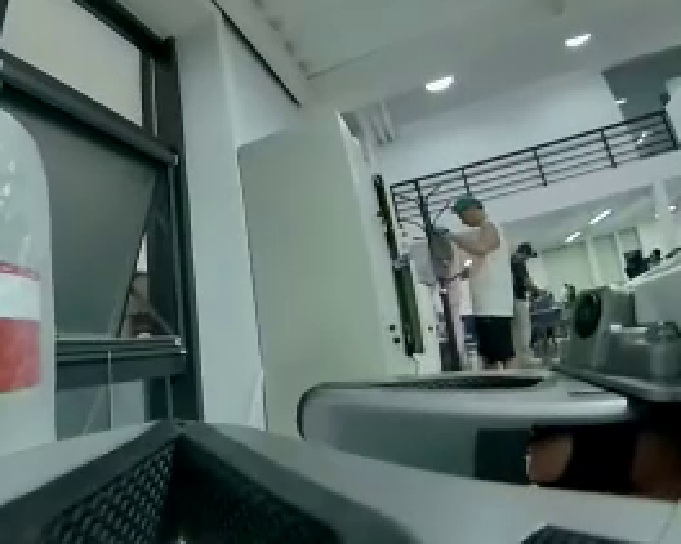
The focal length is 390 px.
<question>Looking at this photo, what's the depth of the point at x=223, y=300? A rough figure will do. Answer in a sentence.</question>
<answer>I'd estimate 138 cm.</answer>
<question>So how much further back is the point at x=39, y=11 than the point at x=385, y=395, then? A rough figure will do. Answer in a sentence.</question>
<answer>My estimate is 75 cm.</answer>
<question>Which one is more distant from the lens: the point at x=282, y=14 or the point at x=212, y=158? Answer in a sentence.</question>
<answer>The point at x=282, y=14 is the farther one.</answer>
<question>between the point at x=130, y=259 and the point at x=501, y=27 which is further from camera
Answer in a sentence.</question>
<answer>It would be the point at x=501, y=27.</answer>
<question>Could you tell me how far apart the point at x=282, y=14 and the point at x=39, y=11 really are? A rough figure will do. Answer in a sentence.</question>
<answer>It's about 145 cm.</answer>
